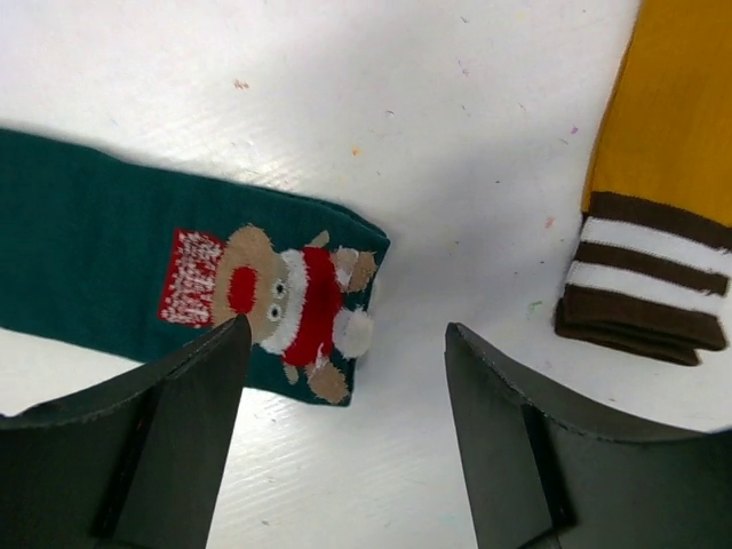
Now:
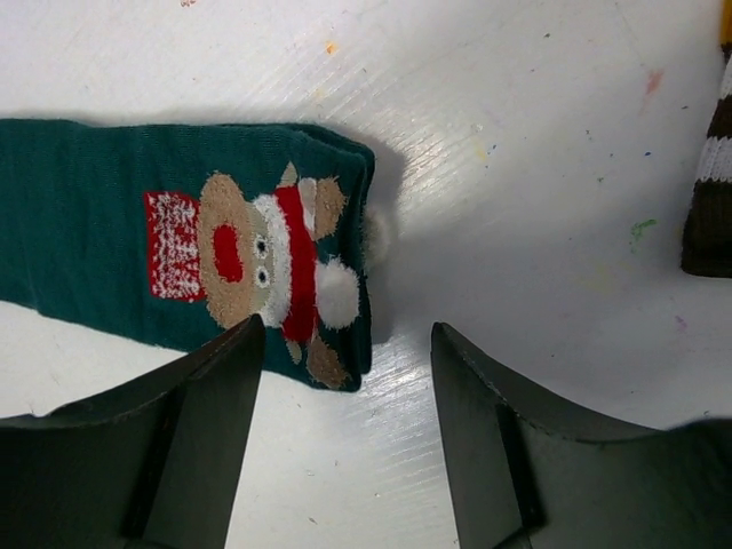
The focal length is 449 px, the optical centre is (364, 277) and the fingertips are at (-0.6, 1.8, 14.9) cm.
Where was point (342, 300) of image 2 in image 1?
[364, 338]
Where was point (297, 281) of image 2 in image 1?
[309, 320]
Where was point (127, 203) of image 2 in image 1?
[153, 235]
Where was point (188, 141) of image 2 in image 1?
[231, 196]
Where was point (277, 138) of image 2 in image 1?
[320, 213]
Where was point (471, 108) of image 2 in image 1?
[446, 214]
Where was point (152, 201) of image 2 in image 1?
[182, 238]
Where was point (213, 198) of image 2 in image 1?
[240, 244]
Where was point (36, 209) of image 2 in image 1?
[30, 224]
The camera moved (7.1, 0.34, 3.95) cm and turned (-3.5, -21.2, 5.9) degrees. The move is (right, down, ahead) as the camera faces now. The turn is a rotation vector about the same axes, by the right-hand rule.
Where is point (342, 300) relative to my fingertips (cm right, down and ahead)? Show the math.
Same point in image 1: (364, 338)
Lens distortion: small
Without the rotation = (364, 338) rotated by (3.5, 21.2, -5.9) degrees = (543, 304)
Shift in x = 543 - 342 = 201 px
Pixels from centre = 543 - 364 = 179 px
Depth = (focal length * move right - pixels from centre * move ahead) / shift = (449 * 7.1 - 179 * 3.95) / 201 = (3187.9 - 707.05) / 201 = 2480.85 / 201 = 12.3 cm
Right of the camera = (x - centre x) * depth / focal length = (342 - 364) * 12.3 / 449 = -0.6 cm
Down from the camera = (y - centre y) * depth / focal length = (300 - 277) * 12.3 / 449 = 0.6 cm
From the fingertips = (right, down, depth) - fingertips = (-0.6, 0.6, 12.3) - (-0.6, 1.8, 14.9) = (0.0, -1.2, -2.6) cm
Would closing now pinch that exact spot? no
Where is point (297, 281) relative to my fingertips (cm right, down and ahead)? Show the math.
Same point in image 1: (309, 320)
Lens distortion: small
Without the rotation = (309, 320) rotated by (3.5, 21.2, -5.9) degrees = (481, 290)
Shift in x = 481 - 297 = 184 px
Pixels from centre = 481 - 364 = 117 px
Depth = (focal length * move right - pixels from centre * move ahead) / shift = (449 * 7.1 - 117 * 3.95) / 184 = (3187.9 - 462.15) / 184 = 2725.75 / 184 = 14.8 cm
Right of the camera = (x - centre x) * depth / focal length = (297 - 364) * 14.8 / 449 = -2.2 cm
Down from the camera = (y - centre y) * depth / focal length = (281 - 277) * 14.8 / 449 = 0.1 cm
From the fingertips = (right, down, depth) - fingertips = (-2.2, 0.1, 14.8) - (-0.6, 1.8, 14.9) = (-1.6, -1.7, -0.1) cm
Would closing now pinch that exact spot? maybe
